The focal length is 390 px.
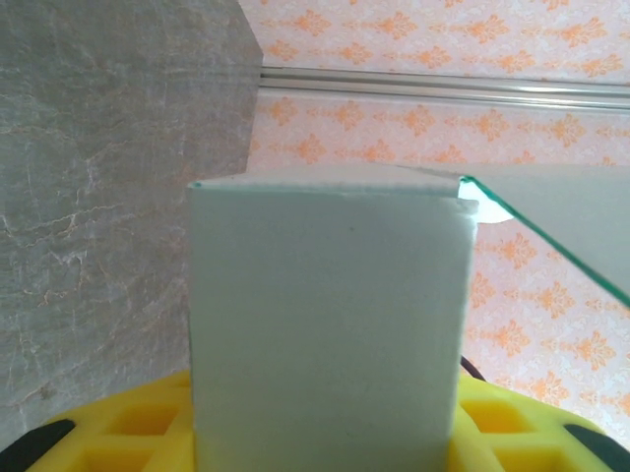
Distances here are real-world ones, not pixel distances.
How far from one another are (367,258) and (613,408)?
75.4cm

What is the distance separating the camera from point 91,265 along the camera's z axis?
313 millimetres

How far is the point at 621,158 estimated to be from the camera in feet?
2.04

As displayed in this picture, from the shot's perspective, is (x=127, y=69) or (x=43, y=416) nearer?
(x=43, y=416)

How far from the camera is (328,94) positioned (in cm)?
70.8

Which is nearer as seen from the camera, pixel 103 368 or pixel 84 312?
pixel 84 312

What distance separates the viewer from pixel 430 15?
20.31 inches

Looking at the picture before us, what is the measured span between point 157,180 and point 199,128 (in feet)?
0.35

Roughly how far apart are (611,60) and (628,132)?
139 mm

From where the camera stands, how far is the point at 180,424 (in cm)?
6.3

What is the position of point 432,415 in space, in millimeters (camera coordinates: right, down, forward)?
(18, 26, 55)

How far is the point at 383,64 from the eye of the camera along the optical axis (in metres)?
0.65

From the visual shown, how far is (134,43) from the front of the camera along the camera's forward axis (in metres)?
0.33

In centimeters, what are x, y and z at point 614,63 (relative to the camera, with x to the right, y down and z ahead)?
(44.2, -25.2, 55.8)

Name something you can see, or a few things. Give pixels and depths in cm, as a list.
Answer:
- box (325,324): 5.3 cm

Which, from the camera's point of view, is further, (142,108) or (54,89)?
(142,108)

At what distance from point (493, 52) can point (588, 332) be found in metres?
0.46

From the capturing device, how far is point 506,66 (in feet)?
1.97
